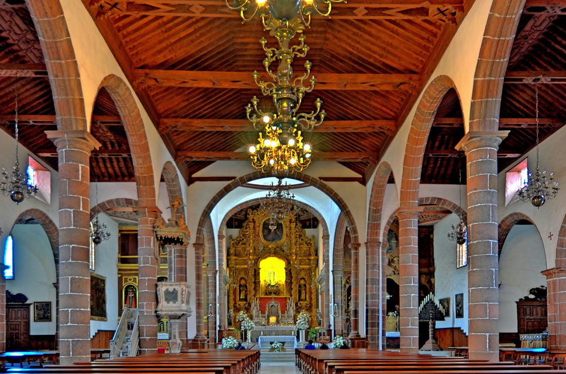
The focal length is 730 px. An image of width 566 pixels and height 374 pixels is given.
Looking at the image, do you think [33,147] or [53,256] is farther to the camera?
[53,256]

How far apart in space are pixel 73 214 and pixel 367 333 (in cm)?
1387

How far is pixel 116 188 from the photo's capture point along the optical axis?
74.4 feet

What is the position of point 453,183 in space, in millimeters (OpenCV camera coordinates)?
(5158, -94, 22134)

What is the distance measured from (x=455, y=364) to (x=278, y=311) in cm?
2489

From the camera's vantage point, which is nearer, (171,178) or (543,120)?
(543,120)

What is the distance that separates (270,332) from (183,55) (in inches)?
636

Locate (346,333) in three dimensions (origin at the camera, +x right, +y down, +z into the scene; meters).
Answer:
(2.57, 5.92, 29.29)

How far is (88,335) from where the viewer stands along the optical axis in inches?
420

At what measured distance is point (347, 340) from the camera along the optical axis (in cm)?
2506

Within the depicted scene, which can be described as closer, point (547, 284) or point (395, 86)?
point (395, 86)

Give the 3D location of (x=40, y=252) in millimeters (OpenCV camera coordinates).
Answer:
(-8078, 2176, 24004)

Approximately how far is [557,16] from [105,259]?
68.6 ft

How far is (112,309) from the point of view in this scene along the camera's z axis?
95.6 ft

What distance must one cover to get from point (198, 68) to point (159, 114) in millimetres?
2425

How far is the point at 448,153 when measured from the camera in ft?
62.2

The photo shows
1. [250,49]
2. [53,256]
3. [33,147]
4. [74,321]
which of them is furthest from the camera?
[53,256]

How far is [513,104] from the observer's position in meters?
16.7

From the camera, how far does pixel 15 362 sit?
16649 mm

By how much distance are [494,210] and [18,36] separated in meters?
8.61

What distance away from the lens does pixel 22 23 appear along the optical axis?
40.3ft

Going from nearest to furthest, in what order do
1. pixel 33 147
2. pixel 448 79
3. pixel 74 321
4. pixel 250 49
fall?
pixel 74 321, pixel 448 79, pixel 250 49, pixel 33 147

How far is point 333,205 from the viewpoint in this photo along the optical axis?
28133 millimetres
